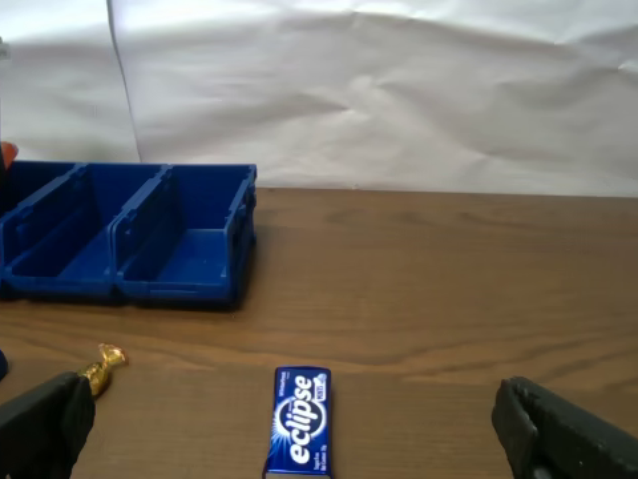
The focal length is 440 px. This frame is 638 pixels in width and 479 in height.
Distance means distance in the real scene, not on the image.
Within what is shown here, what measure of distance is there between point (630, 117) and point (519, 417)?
0.623 metres

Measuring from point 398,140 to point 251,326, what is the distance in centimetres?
34.3

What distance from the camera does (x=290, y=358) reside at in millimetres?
338

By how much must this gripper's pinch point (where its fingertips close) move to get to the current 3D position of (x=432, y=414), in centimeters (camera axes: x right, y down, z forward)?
(8.1, 8.7, 19.7)

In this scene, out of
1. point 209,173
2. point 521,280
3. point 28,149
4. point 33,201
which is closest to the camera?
point 33,201

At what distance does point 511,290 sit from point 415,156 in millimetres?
245

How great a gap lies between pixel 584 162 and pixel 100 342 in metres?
0.622

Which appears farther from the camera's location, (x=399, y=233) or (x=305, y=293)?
(x=399, y=233)

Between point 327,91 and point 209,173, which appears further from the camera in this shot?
point 327,91

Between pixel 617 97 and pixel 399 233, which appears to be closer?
pixel 399 233

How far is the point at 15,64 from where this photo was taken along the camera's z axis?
1.805 feet

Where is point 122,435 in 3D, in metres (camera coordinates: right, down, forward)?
(-0.127, 0.127, 0.273)

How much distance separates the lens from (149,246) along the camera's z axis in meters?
0.406

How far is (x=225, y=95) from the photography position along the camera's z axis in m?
0.563

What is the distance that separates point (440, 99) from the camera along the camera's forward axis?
56.2 centimetres

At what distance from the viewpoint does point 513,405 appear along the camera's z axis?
0.095m

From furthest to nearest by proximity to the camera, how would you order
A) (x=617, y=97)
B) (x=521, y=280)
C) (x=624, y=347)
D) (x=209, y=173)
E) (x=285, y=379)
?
1. (x=617, y=97)
2. (x=209, y=173)
3. (x=521, y=280)
4. (x=624, y=347)
5. (x=285, y=379)

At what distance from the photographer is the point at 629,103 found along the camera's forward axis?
1.839ft

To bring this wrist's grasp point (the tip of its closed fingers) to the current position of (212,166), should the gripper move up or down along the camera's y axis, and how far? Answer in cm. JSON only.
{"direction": "up", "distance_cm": 11.1}

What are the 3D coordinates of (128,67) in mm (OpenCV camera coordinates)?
(-246, -222, 547)

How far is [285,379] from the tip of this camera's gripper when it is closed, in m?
0.200

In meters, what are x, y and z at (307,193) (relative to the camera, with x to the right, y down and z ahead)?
(-0.017, -0.064, 0.613)

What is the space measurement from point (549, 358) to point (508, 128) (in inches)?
13.41

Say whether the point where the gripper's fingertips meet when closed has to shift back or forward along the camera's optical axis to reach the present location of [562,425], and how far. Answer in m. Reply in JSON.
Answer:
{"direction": "back", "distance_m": 0.021}

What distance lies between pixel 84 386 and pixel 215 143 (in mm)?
539

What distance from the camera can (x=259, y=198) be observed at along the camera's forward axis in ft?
1.959

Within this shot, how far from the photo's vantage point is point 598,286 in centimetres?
43.2
